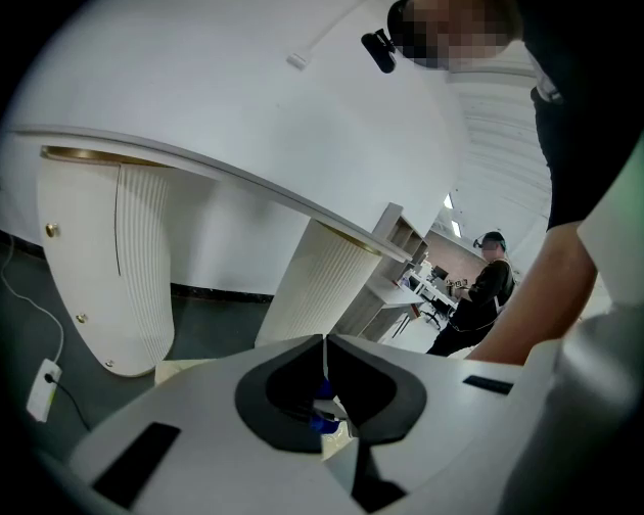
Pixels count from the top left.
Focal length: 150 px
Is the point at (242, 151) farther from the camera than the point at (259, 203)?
nope

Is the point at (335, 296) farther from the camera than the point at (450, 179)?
nope

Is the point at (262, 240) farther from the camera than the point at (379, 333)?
nope

